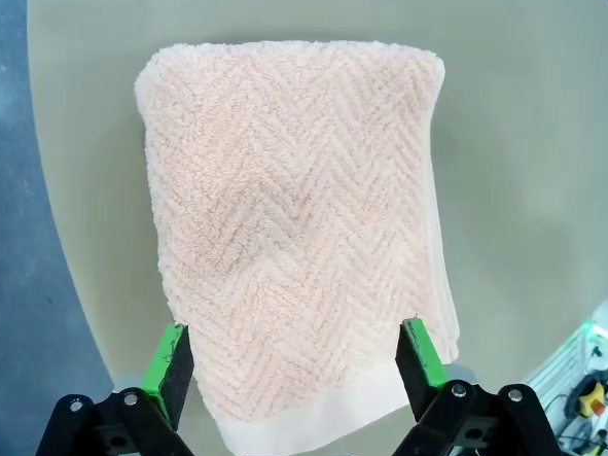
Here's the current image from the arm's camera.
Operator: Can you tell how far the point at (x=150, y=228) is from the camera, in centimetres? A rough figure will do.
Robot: About 24 cm.
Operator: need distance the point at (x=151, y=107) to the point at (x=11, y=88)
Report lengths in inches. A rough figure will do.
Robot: About 44 in.
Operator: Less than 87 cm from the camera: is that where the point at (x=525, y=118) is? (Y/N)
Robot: Y.
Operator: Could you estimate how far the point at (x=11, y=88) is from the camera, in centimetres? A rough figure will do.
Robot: About 84 cm.
